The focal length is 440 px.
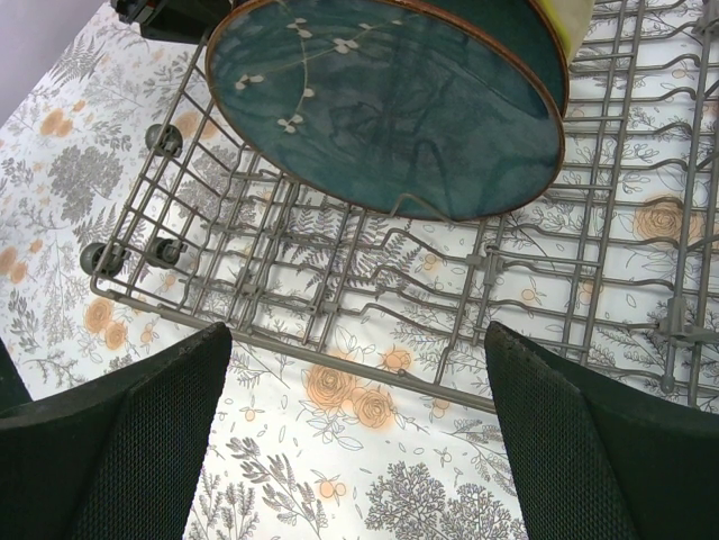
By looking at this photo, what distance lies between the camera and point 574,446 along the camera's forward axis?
0.279ft

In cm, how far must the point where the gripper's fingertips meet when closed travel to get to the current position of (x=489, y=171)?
16.4

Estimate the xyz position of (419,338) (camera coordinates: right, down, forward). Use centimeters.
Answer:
(4.5, 4.7, 33.2)

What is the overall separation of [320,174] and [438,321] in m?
0.141

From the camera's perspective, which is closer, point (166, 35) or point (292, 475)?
point (292, 475)

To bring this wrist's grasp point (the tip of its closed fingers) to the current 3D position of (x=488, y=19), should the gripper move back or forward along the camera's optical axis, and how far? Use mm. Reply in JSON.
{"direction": "forward", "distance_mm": 34}

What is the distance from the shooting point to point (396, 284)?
0.353 meters

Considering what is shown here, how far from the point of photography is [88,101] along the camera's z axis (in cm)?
62.6

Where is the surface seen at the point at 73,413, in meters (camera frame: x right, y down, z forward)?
(-0.048, 0.023, 0.073)

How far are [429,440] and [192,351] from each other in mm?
232

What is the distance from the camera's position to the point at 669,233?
0.955 feet

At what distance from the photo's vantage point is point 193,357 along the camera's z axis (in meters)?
0.116

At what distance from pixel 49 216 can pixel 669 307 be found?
66.8cm

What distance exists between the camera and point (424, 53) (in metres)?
0.194

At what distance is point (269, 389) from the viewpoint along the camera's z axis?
1.196 feet

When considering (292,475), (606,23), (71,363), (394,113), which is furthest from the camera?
(71,363)

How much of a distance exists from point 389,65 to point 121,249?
0.884ft

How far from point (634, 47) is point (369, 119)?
0.798ft

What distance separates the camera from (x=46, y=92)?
68.3 centimetres

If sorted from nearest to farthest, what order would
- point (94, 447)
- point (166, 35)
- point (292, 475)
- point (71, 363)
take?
1. point (94, 447)
2. point (292, 475)
3. point (166, 35)
4. point (71, 363)

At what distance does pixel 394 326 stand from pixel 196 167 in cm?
30.3

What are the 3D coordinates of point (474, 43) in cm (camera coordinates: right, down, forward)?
(4.7, -9.5, 18.0)

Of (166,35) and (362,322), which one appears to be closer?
(362,322)

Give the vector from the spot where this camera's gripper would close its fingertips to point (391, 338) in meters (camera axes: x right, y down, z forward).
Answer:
(0.026, 0.029, 0.191)

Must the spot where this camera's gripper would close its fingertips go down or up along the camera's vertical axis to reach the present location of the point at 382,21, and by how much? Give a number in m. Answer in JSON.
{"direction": "up", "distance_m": 0.126}

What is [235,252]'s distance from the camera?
16.47 inches

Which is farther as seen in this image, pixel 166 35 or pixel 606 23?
pixel 166 35
